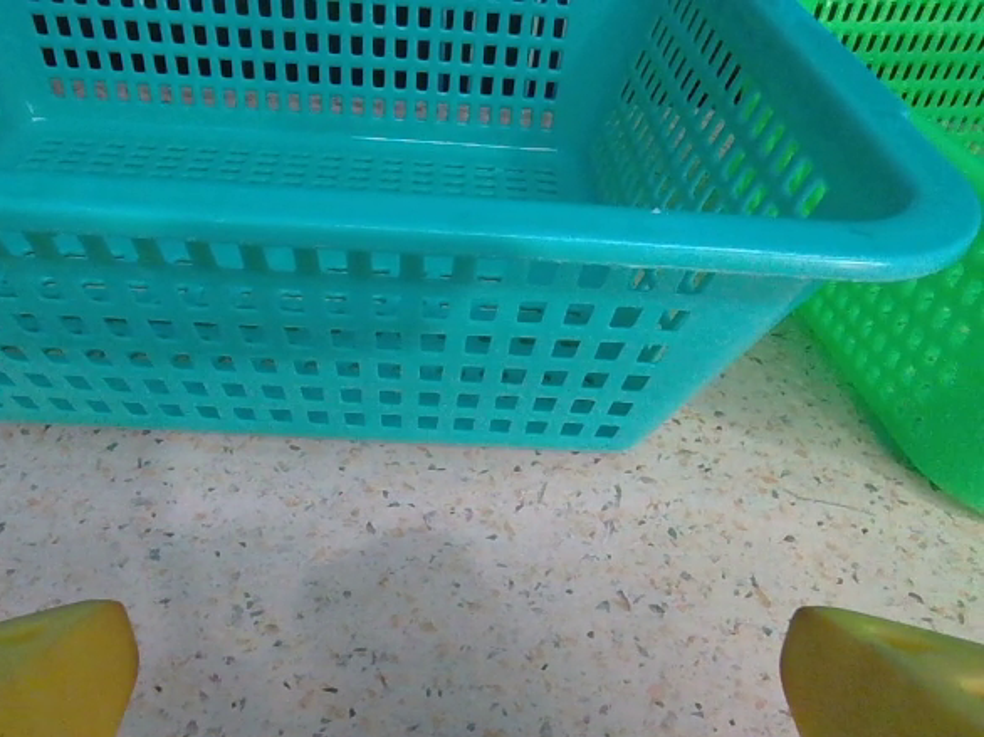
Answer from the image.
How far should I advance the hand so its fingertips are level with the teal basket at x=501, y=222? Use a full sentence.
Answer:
Along where the gripper points, the separation between its tips and the teal basket at x=501, y=222 is 4.5cm.
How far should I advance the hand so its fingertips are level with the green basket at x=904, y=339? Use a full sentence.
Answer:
Along where the gripper points, the separation between its tips and the green basket at x=904, y=339 is 12.1cm.
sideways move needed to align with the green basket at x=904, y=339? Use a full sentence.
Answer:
The side offset from the fingertips to the green basket at x=904, y=339 works out to 13.7cm to the right.
